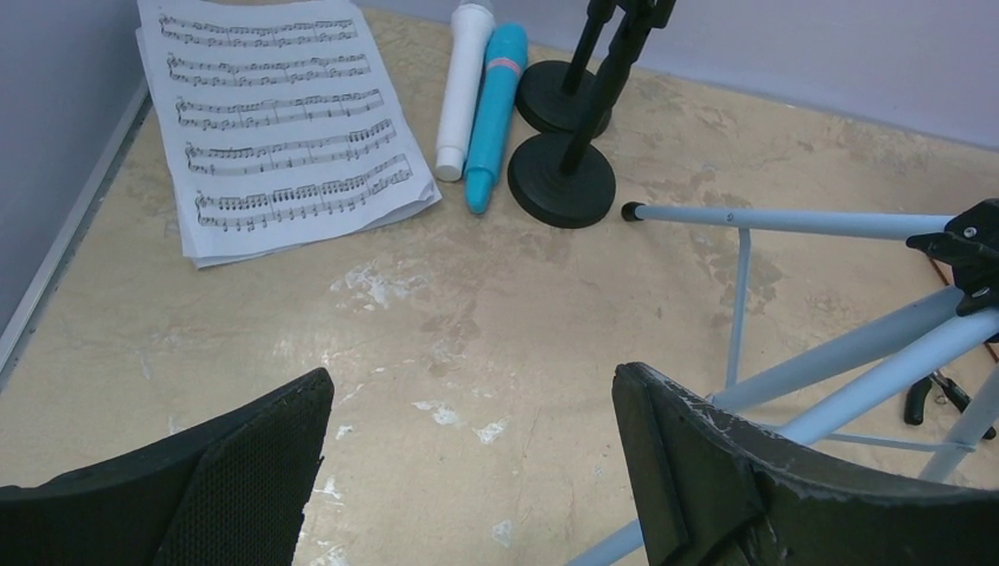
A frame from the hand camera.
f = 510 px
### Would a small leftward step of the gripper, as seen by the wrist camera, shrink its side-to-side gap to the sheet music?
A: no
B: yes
B

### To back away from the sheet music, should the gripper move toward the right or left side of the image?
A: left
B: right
B

